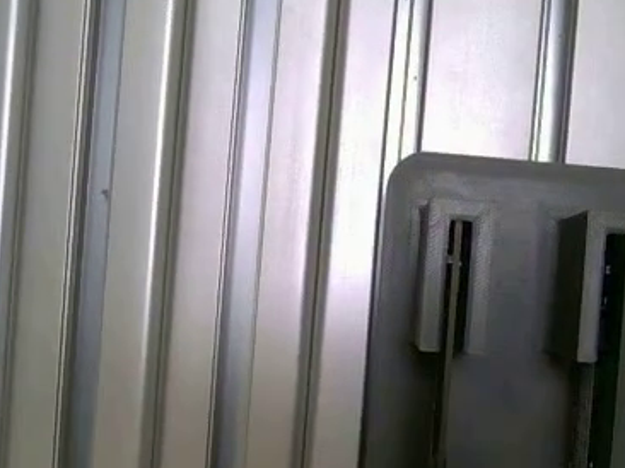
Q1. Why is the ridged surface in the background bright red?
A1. It isn't red; it's silvery.

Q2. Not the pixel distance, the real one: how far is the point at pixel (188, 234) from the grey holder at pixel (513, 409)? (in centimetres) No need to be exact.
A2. About 10 centimeters apart.

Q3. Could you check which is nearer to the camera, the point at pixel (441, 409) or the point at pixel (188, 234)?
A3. The point at pixel (441, 409) is closest.

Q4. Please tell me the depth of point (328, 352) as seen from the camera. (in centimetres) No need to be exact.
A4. Somewhere near 18 centimeters.

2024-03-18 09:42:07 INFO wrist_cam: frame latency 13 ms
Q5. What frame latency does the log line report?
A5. 13 ms

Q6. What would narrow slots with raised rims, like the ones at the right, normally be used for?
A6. Holding thin, flat items upright

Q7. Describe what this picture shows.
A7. A dark grey plate with two raised, narrow slots sits at the lower right against a shiny, silvery ridged surface.

